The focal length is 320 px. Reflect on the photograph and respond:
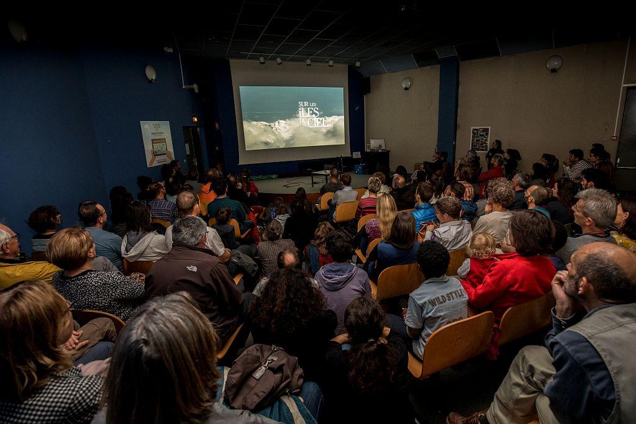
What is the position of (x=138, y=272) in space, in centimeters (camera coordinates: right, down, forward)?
(-169, 57, 298)

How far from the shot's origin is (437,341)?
1.83 metres

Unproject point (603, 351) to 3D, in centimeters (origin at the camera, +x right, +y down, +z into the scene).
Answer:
(102, 50, 114)

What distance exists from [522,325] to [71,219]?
582cm

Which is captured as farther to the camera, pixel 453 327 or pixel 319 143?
pixel 319 143

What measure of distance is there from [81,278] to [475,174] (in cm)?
815

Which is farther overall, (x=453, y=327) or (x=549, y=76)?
(x=549, y=76)

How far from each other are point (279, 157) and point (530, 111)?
7493mm

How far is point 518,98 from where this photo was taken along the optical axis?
8102 millimetres

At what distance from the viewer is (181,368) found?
2.66ft

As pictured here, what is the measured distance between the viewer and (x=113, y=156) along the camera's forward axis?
5.73 meters

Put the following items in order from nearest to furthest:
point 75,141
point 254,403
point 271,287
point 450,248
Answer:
point 254,403, point 271,287, point 450,248, point 75,141

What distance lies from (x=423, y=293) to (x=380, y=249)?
89 centimetres

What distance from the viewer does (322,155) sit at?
1182cm

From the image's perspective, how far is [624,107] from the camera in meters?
6.48

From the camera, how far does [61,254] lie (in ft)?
6.34

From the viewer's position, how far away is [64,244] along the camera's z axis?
6.30 ft

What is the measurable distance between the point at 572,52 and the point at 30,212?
10.4 metres

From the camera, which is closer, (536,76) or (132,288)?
(132,288)

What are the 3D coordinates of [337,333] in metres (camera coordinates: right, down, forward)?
(0.13, 0.82, 2.12)

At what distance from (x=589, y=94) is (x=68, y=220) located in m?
10.2

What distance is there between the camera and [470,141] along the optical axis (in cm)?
927

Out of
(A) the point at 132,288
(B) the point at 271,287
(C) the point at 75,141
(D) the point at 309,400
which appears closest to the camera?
(D) the point at 309,400
